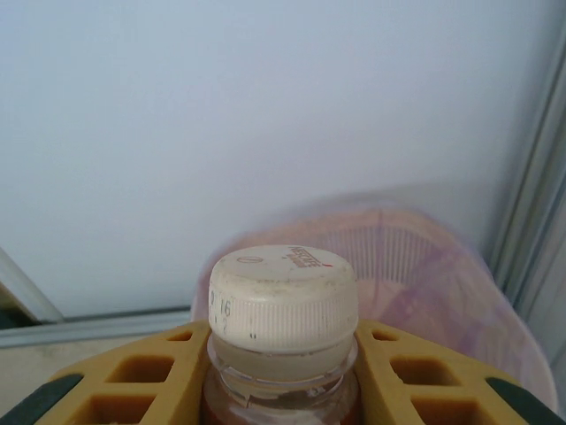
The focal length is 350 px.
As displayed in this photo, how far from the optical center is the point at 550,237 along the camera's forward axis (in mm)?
473

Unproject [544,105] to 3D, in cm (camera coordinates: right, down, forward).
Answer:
(32.5, -12.9, 42.6)

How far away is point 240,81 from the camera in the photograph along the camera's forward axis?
466 mm

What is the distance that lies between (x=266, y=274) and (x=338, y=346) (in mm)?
20

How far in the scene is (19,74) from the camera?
46.5 cm

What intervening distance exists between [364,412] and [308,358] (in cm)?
2.0

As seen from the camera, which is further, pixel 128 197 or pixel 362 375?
pixel 128 197

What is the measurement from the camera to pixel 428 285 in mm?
347

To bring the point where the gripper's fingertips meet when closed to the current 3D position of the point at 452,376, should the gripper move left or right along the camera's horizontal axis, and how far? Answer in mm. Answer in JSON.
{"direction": "right", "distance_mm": 32}

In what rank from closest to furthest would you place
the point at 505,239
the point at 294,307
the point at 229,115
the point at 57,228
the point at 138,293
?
1. the point at 294,307
2. the point at 229,115
3. the point at 505,239
4. the point at 57,228
5. the point at 138,293

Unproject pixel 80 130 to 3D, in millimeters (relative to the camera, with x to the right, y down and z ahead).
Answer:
(-297, -118, 514)

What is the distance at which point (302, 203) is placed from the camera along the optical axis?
1.937 ft

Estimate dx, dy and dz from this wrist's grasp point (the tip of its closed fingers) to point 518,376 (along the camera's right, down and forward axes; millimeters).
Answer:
(168, 84, 151)

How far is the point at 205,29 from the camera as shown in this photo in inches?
16.83

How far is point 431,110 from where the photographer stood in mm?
485

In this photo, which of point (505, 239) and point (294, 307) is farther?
point (505, 239)

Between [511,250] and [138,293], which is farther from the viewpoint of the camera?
[138,293]

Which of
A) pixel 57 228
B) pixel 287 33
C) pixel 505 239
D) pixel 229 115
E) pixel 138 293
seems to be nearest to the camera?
pixel 287 33

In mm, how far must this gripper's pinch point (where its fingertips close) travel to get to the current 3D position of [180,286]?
681

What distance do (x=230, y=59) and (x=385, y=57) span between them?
0.653 feet

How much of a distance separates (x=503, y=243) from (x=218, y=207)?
0.471m

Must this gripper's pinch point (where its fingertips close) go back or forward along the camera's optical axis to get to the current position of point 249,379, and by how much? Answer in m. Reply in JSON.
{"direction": "back", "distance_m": 0.025}

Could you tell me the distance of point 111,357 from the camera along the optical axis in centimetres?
7.1

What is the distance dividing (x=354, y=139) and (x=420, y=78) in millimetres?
118

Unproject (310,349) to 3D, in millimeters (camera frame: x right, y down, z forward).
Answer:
(6, 26, 66)

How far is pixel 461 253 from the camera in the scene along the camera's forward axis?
0.303 meters

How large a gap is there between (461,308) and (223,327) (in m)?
0.315
